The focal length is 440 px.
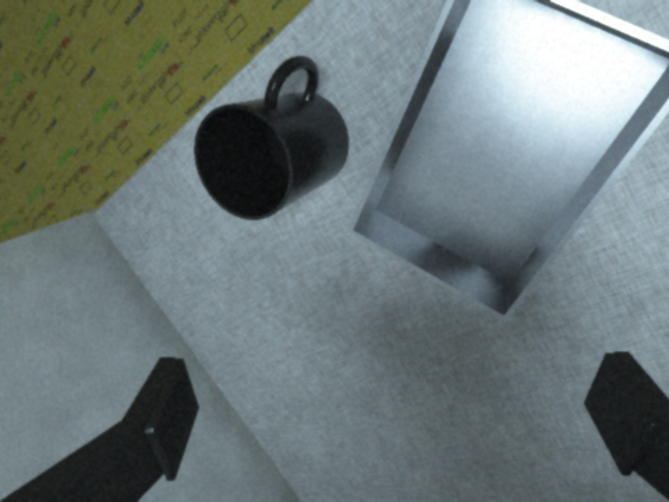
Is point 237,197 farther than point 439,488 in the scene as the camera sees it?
No

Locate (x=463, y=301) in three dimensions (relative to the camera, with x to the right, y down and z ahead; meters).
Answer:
(0.126, 0.050, 0.422)

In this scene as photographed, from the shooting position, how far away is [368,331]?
1.588 feet

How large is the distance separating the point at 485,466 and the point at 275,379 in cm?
27.5

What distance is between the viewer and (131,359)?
1.919 feet

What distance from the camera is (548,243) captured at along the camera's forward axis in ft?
1.101

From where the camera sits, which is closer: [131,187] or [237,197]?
[237,197]

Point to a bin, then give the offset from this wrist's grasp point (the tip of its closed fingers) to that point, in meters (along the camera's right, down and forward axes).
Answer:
(513, 141), offset (0.128, -0.122, 0.229)

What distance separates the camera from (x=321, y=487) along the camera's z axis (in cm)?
63.0

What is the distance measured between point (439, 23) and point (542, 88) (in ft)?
0.326

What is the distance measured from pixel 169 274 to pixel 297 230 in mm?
216

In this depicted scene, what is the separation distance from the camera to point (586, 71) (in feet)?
1.009

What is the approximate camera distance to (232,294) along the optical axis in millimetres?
550

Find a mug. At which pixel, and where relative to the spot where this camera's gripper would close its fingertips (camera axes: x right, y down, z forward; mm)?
[258, 156], offset (-88, -125, 307)

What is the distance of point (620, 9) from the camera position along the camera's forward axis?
288 mm

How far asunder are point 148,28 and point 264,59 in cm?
112.6

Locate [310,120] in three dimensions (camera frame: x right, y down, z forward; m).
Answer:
(-0.019, -0.104, 0.352)

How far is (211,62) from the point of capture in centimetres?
126.6
